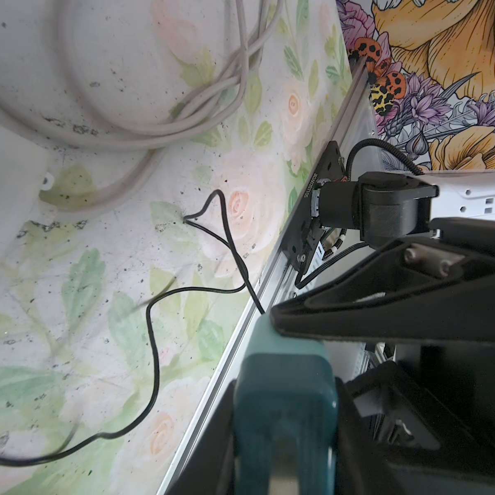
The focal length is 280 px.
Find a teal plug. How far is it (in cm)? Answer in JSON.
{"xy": [285, 386], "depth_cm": 6.8}
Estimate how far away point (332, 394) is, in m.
0.07
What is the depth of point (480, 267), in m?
0.09
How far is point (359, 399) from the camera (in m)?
0.13
